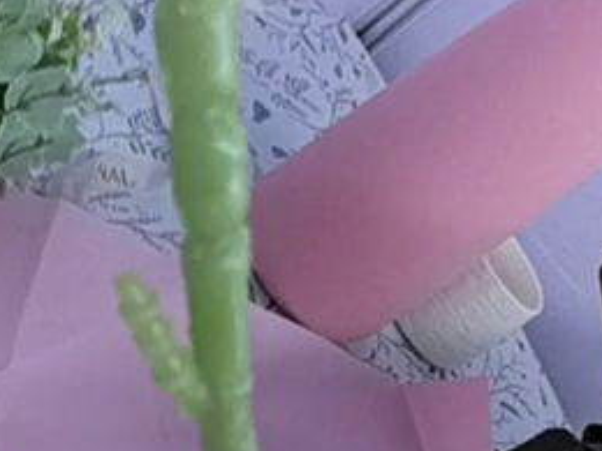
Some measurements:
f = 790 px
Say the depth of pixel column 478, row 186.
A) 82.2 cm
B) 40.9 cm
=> B
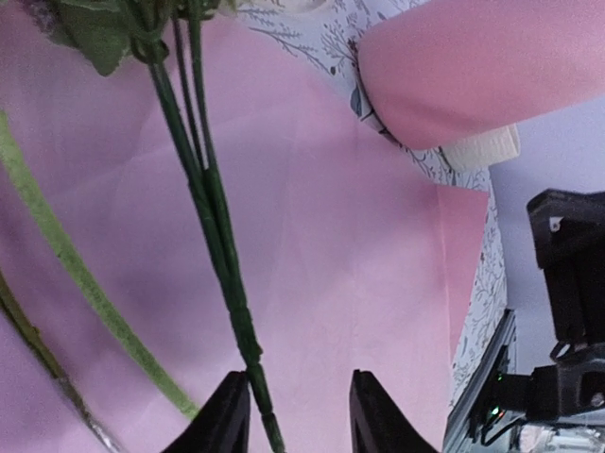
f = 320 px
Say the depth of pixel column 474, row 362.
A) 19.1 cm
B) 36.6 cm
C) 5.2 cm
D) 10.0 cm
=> B
